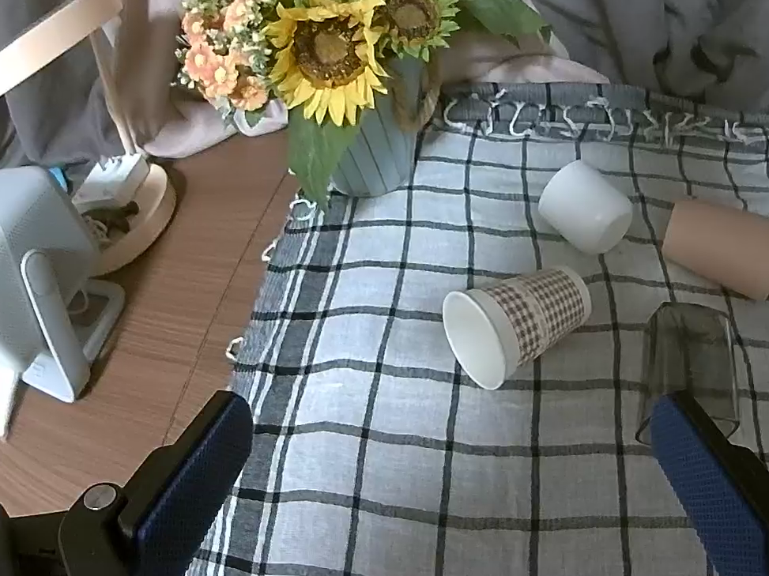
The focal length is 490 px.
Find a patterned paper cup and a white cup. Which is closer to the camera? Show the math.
Patterned paper cup: pixel (498, 328), depth ≈ 30.3 cm
White cup: pixel (582, 207), depth ≈ 39.9 cm
Comparison: 30.3 < 39.9
Answer: patterned paper cup
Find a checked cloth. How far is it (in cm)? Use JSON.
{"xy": [427, 556], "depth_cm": 26.6}
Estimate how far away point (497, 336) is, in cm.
30.1
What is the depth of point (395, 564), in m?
0.264
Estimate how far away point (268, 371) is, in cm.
36.3
